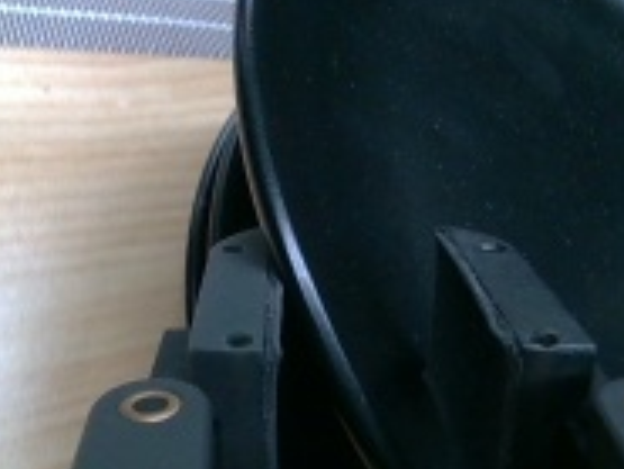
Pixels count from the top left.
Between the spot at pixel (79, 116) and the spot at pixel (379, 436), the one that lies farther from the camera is the spot at pixel (79, 116).
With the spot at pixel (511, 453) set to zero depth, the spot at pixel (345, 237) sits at 5.0 cm.
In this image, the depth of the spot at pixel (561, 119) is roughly 20.3 cm.
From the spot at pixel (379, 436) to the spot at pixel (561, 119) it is 14.5 cm.
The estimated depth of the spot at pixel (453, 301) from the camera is 9.6 cm.
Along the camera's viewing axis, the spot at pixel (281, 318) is 9.2 cm out.
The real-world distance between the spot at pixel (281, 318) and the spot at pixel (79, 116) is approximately 11.5 cm.
